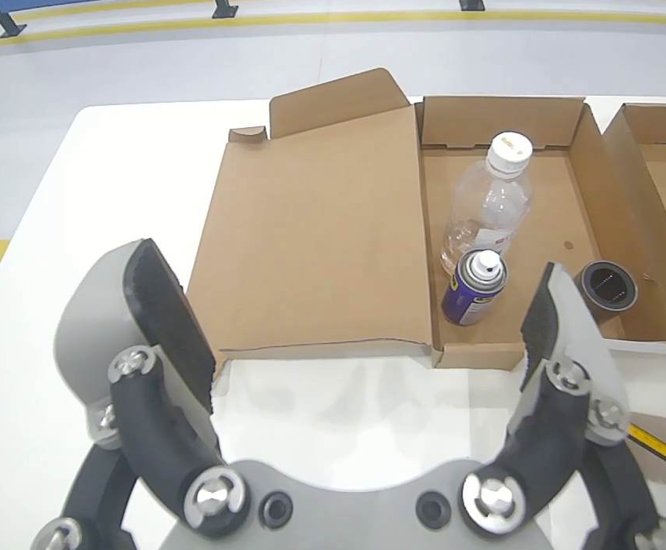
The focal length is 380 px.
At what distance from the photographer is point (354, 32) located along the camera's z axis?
77.15 inches

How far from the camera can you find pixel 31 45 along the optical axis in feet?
7.247

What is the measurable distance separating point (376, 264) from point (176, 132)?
1.286 feet

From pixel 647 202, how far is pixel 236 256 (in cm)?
46.8

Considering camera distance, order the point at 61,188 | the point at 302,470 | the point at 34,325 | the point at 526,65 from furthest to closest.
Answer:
the point at 526,65
the point at 61,188
the point at 34,325
the point at 302,470

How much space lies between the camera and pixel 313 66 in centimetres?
185.2

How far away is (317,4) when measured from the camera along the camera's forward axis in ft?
6.856

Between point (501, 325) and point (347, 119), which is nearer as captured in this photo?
point (501, 325)

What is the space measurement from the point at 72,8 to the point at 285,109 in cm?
282.8

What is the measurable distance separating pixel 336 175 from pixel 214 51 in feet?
6.600

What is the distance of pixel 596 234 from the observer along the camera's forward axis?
41.5cm

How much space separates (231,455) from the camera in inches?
14.47

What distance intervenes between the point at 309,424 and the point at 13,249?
0.455 metres

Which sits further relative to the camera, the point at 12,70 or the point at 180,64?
the point at 12,70

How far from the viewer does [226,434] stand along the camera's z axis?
1.232 ft

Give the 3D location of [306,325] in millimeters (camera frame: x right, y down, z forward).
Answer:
(-26, 50, 379)

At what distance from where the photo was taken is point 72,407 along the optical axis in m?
0.401

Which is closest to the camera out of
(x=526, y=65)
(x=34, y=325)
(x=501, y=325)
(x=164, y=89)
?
(x=501, y=325)

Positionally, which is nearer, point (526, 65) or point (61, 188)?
point (61, 188)

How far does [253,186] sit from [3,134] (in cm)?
212.7

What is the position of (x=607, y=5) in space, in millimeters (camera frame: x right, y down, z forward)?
(1604, -1577, 1900)

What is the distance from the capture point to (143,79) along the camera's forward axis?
6.322 ft

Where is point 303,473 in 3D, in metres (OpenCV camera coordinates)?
(-0.027, 0.180, 0.355)
